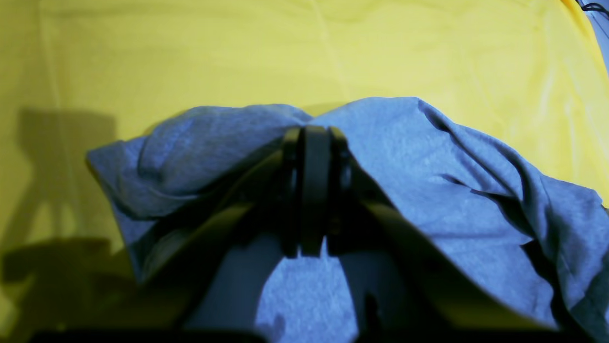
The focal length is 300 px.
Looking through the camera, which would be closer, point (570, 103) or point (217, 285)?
point (217, 285)

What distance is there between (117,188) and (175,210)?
0.125ft

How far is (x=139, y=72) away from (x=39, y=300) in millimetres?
148

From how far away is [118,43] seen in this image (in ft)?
0.68

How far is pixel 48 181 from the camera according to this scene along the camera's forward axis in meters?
0.17

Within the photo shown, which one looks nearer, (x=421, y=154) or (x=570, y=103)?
(x=421, y=154)

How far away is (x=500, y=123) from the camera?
0.33m

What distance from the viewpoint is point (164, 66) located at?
21.5 cm

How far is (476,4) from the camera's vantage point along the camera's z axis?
38.3cm

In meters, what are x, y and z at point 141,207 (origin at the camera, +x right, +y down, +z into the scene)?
(-0.089, 0.020, 0.164)

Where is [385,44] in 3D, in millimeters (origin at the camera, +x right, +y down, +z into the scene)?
(83, -129, 302)

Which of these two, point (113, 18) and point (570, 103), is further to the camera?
point (570, 103)

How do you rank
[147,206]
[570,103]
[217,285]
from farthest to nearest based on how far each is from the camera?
[570,103]
[147,206]
[217,285]

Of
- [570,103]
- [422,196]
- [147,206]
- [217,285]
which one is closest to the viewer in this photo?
[217,285]

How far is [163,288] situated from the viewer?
0.06 meters

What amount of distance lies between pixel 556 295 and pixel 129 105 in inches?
15.16

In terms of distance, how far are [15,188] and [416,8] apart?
1.270ft

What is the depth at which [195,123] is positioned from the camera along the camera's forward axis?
175mm

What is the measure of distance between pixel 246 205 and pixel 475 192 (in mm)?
241

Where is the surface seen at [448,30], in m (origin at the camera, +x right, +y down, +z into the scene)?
(0.170, -0.166, 0.347)

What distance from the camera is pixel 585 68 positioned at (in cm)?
44.3

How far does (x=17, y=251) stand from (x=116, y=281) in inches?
2.04

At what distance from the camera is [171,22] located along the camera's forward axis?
0.23 metres
